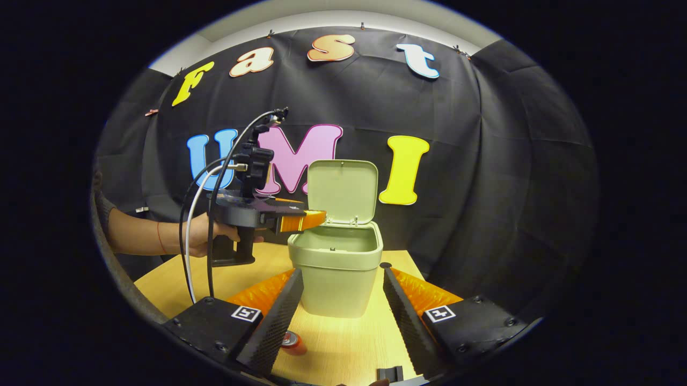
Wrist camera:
I need the width of the lid seen at (342, 178).
Answer: ~19 cm
Who is nearer to the camera, the lid seen at (342, 178) or the pale green plastic bin?
Answer: The pale green plastic bin
